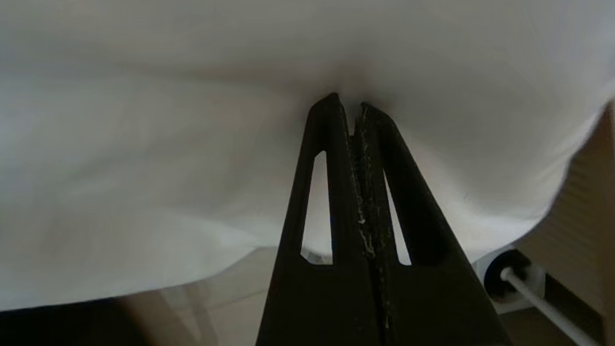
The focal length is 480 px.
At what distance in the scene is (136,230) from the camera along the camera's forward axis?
0.580 feet

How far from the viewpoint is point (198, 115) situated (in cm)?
16.0

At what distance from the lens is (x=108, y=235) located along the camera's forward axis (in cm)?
17.7

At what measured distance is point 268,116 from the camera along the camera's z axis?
0.155 meters

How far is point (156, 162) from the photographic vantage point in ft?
0.554

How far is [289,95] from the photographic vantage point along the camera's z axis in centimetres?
15.3

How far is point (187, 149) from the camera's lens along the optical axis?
0.165 m

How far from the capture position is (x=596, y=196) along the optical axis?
0.196 m

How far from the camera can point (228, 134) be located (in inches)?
6.23
